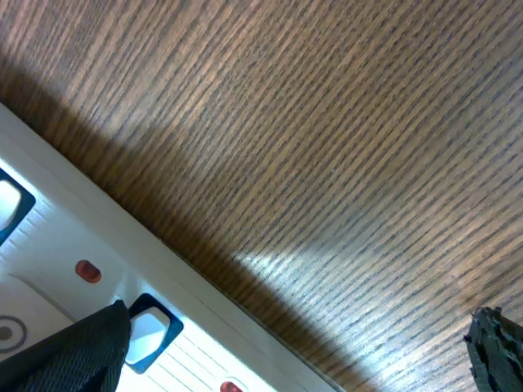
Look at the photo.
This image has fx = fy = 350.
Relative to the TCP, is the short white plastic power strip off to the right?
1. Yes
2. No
2
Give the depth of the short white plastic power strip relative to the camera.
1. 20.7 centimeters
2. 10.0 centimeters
2
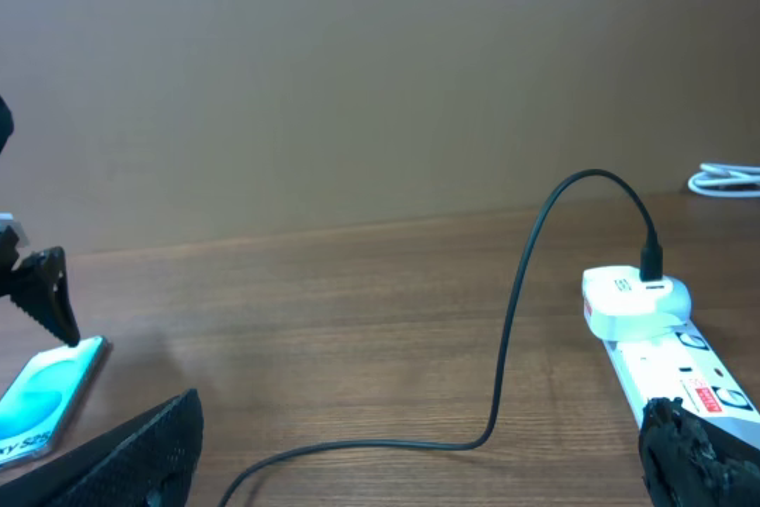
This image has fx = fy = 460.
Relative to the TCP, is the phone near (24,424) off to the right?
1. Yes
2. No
2
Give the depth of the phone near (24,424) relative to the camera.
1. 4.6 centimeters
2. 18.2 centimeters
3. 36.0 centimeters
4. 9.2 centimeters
3
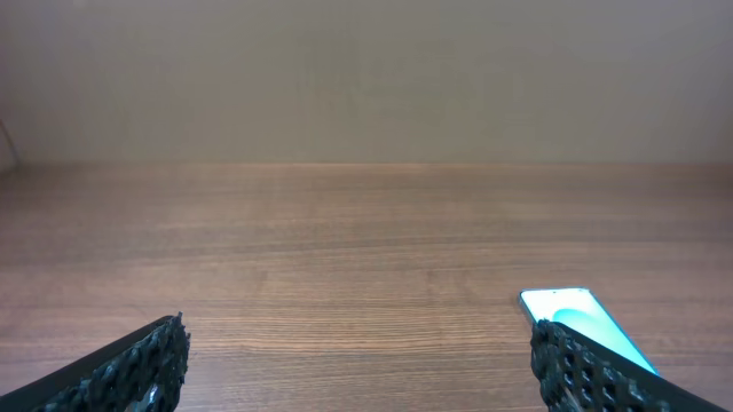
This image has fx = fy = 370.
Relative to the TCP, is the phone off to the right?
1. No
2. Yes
2
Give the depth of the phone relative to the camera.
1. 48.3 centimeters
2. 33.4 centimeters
2
